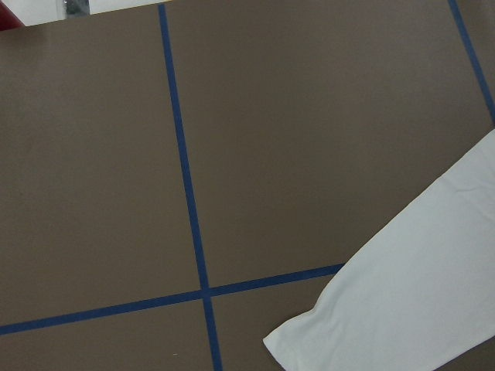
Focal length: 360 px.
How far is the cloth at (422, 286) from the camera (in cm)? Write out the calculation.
Actual size ≈ 15.3 cm
Opposite edges: (375, 235), (475, 344)
Apparent size = √((475 − 375)² + (344 − 235)²) = 148 px
Distance from the camera = focal length × actual size ÷ apparent size = 360 × 15.3 ÷ 148 = 37.2 cm
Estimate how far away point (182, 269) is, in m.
0.421
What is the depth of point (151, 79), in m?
0.466
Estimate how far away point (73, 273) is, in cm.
43.0
